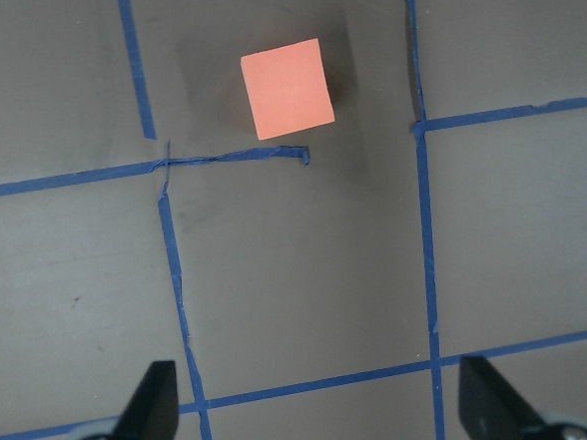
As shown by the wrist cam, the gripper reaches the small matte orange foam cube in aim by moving up.
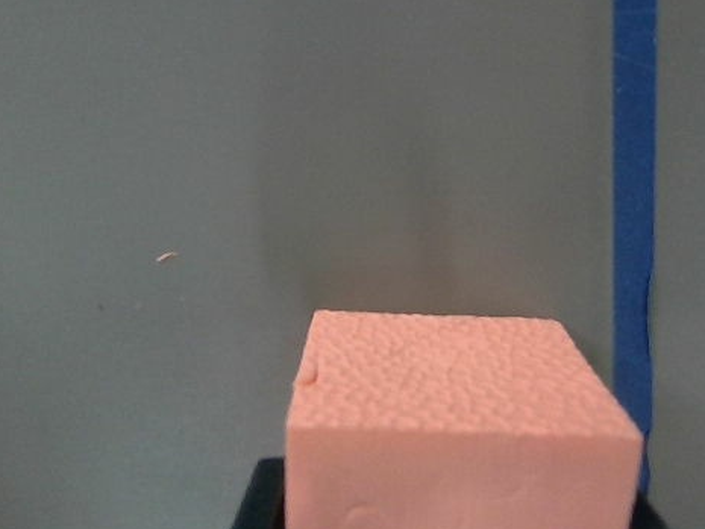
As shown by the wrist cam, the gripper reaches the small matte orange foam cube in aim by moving up.
